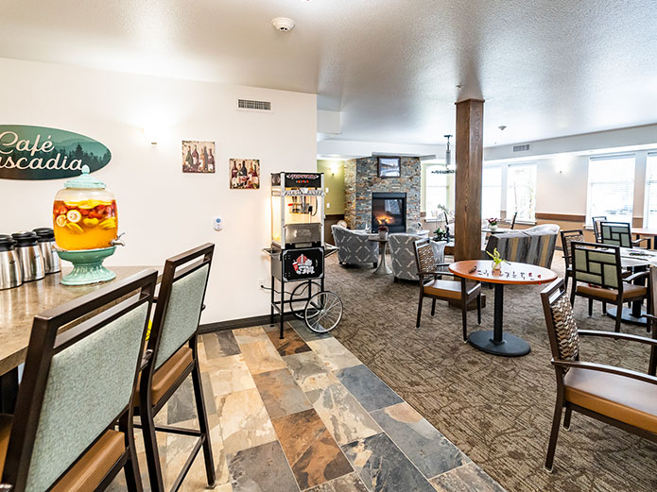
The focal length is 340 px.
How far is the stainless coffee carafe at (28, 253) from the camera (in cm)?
163.0
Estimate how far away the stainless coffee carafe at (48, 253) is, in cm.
178.6
